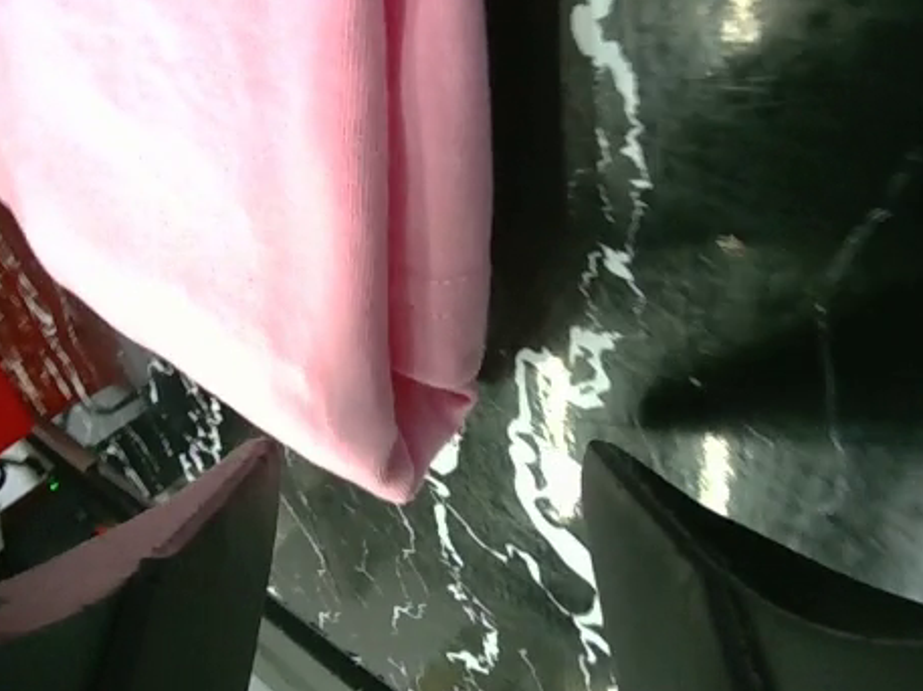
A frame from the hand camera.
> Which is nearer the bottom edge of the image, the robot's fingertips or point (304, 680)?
point (304, 680)
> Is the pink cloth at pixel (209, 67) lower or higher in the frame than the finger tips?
higher
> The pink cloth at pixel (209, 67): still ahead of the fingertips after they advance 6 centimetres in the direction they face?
no
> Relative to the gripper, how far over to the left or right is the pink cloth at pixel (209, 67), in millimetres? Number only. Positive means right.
-36
